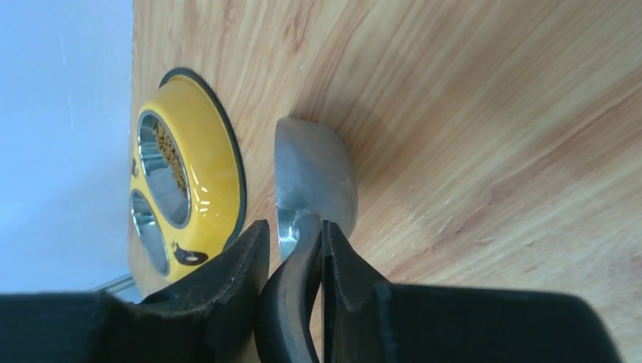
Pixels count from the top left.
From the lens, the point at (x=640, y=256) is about 147 mm away.
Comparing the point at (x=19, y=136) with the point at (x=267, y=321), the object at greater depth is the point at (x=19, y=136).
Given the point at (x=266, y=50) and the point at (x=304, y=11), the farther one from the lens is the point at (x=266, y=50).
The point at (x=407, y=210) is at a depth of 223 mm.
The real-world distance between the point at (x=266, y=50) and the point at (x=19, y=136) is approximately 441 mm.
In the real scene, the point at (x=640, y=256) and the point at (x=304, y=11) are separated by 220 mm, point to point.
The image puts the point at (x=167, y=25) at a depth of 388 mm.
